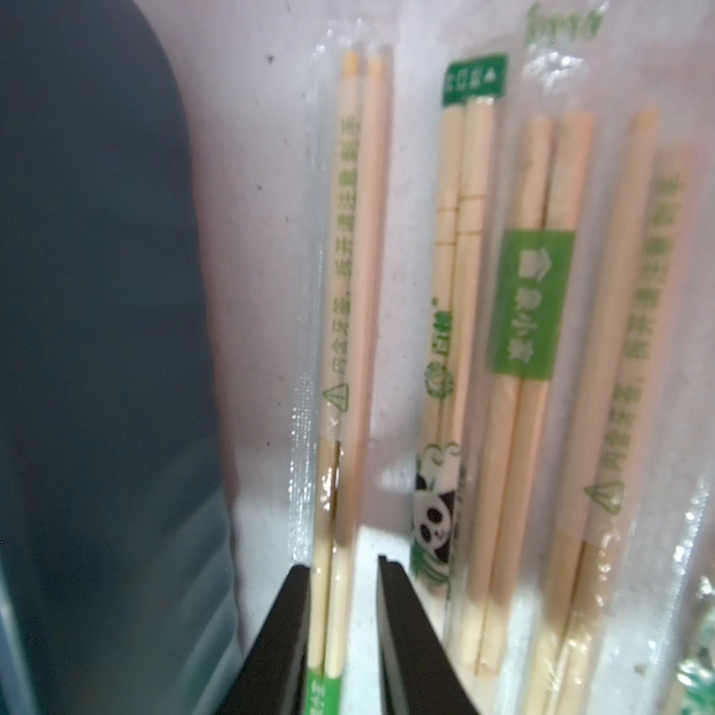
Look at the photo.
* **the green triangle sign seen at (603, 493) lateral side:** right
